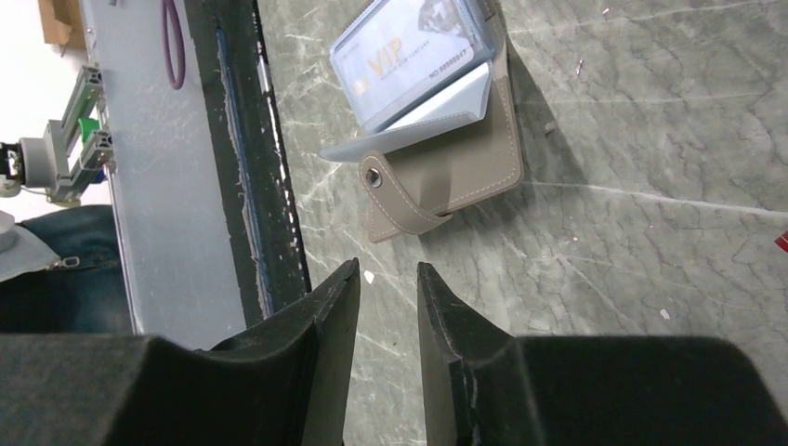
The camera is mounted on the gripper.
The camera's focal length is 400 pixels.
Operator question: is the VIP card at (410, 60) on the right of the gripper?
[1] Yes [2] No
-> 1
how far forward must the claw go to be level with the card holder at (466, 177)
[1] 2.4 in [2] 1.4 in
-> 1
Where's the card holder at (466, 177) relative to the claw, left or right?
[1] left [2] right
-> 2
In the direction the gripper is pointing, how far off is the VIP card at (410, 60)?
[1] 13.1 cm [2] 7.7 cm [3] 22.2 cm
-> 1
